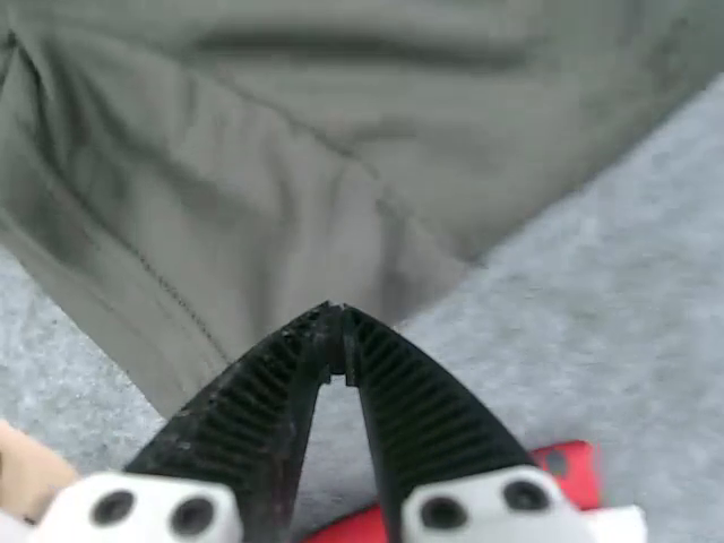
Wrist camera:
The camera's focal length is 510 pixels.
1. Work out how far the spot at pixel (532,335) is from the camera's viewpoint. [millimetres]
183 mm
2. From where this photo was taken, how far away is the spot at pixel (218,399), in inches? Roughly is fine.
4 in
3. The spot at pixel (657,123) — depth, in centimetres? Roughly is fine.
16 cm
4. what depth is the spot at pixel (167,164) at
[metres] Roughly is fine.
0.15 m
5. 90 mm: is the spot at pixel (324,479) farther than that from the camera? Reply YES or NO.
YES
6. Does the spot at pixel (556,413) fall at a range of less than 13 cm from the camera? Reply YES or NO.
NO
